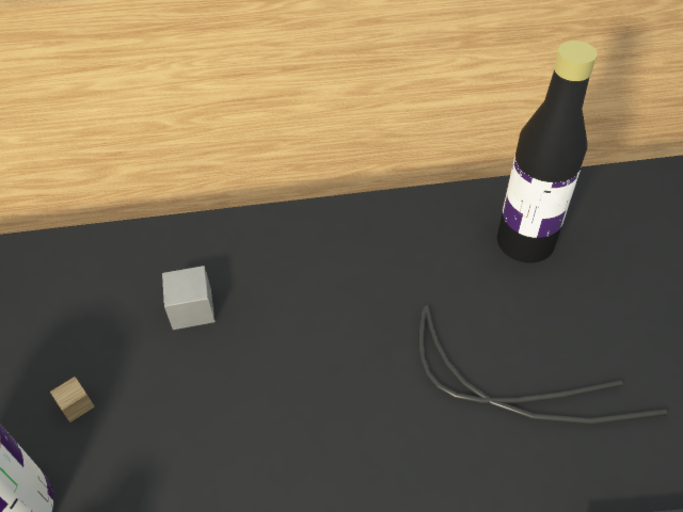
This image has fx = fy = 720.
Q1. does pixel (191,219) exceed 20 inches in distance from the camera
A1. yes

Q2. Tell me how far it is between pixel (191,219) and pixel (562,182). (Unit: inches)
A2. 15.0 inches

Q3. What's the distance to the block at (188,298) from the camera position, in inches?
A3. 25.9 inches

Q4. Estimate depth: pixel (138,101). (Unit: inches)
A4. 33.9 inches

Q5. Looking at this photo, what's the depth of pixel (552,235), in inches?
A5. 27.5 inches

